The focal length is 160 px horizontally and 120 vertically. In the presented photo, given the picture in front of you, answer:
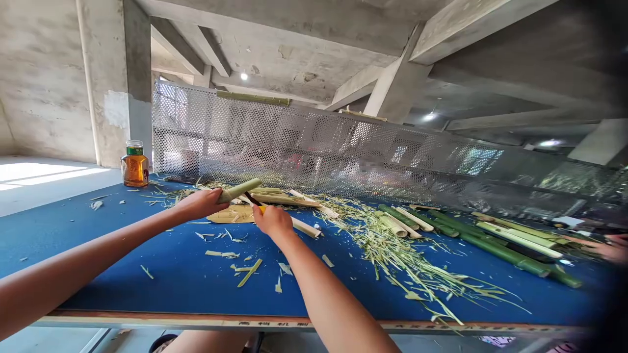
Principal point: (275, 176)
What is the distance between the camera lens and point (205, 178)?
2.428 ft

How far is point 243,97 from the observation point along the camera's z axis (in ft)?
2.044

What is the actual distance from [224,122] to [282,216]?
57.9 cm

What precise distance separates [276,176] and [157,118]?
65.5 cm

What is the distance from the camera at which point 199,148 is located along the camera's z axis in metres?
0.712

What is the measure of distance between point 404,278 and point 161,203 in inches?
25.29

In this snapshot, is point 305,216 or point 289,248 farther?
point 305,216

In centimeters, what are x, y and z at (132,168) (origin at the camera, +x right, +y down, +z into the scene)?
(-48.8, -3.4, 53.1)

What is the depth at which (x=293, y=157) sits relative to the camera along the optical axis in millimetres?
1020

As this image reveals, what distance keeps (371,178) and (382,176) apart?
0.614 ft

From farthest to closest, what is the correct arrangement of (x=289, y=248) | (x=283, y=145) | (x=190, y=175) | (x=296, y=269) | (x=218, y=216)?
(x=283, y=145) > (x=190, y=175) > (x=218, y=216) > (x=289, y=248) > (x=296, y=269)

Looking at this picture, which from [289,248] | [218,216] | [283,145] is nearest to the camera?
[289,248]

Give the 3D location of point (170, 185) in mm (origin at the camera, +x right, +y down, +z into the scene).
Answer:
(-415, 51, 612)

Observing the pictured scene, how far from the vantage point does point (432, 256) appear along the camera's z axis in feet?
1.379

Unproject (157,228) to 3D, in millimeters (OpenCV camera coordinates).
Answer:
(-196, 116, 258)

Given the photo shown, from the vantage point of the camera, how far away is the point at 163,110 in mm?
638

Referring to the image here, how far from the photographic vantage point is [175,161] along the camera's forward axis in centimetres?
71.5

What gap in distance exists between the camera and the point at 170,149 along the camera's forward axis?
0.700 metres

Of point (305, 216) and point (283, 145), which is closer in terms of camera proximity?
point (305, 216)

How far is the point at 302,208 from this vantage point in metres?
0.597

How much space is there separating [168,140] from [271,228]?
27.01 inches

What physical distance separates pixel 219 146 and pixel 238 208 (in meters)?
0.409
